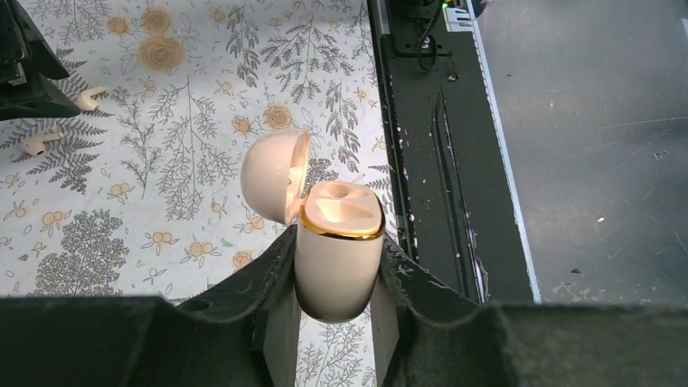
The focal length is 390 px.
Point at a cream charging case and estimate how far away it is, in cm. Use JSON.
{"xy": [338, 212], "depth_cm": 9.9}
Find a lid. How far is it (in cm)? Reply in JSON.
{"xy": [274, 167], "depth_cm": 9.1}
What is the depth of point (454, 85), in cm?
45.9
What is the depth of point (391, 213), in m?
0.404
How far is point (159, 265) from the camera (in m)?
0.352
